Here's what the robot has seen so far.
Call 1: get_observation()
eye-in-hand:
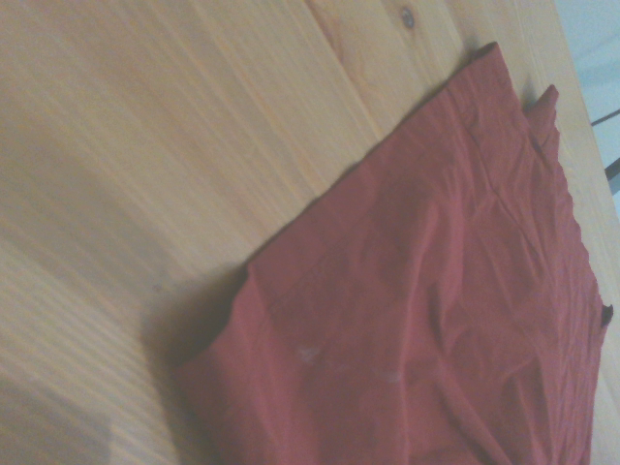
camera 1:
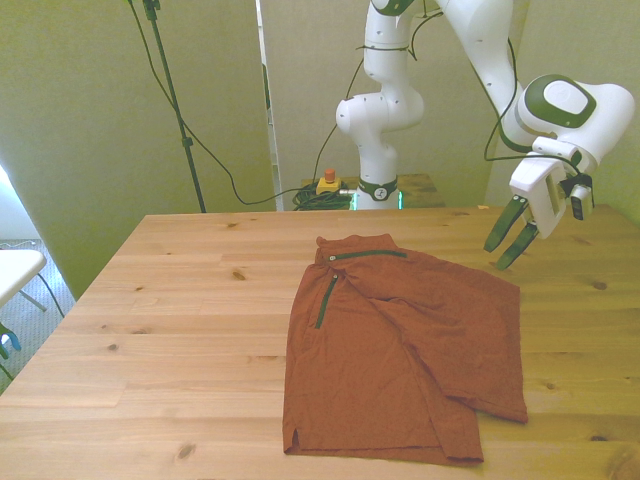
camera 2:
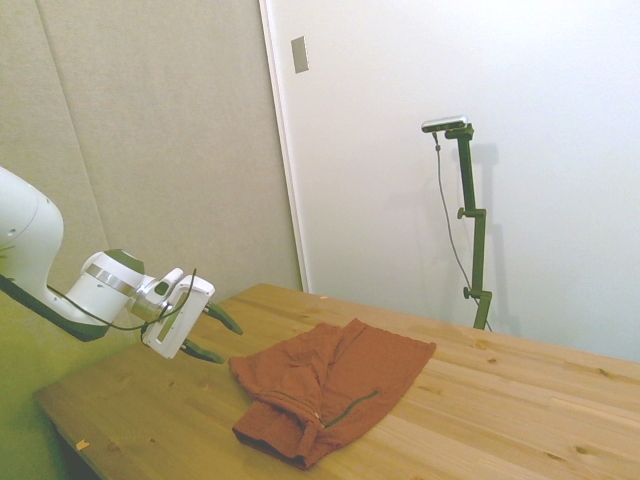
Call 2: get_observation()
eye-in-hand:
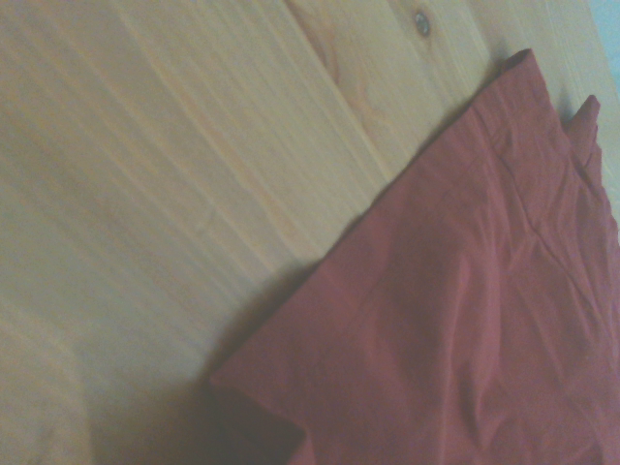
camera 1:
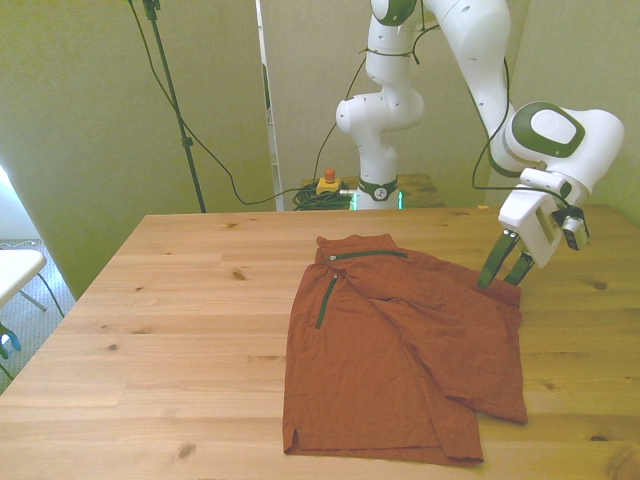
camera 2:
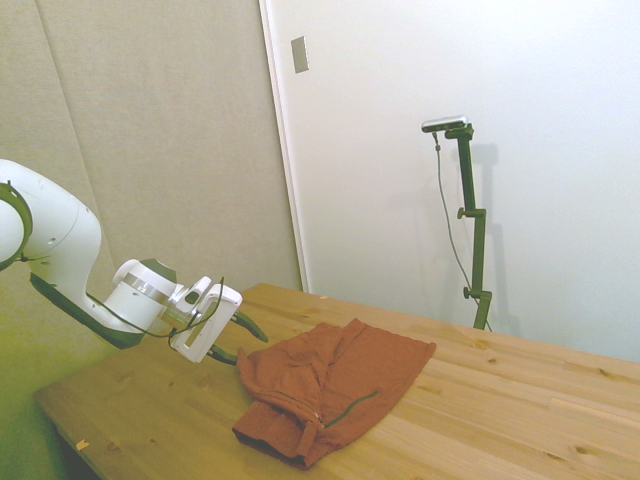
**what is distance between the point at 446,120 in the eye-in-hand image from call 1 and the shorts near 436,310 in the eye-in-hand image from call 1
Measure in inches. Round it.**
around 4 in

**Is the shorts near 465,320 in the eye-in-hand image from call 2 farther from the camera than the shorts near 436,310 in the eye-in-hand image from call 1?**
no

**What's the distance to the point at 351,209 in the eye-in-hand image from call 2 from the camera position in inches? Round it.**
around 7 in

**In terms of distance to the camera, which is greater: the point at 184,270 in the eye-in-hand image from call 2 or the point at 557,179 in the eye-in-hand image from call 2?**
the point at 557,179 in the eye-in-hand image from call 2

